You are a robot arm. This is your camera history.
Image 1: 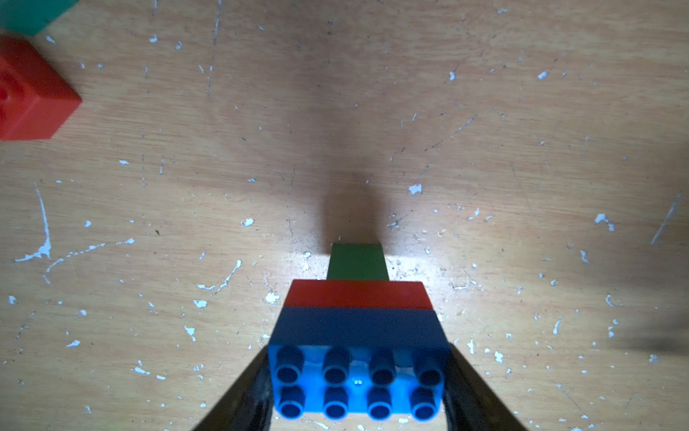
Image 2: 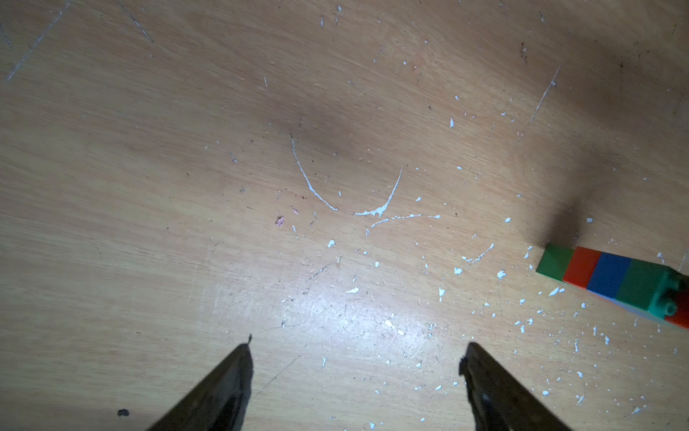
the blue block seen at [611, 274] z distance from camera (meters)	0.186
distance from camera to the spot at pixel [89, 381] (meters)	0.191
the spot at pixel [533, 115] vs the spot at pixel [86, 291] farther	spot at pixel [533, 115]
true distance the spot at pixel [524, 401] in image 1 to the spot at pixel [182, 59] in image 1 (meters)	0.328
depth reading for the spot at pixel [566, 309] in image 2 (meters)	0.271
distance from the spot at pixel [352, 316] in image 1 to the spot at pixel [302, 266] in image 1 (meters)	0.071
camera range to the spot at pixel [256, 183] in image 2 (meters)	0.196
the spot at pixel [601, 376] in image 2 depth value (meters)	0.295
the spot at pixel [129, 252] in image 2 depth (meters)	0.185
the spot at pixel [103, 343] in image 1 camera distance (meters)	0.178
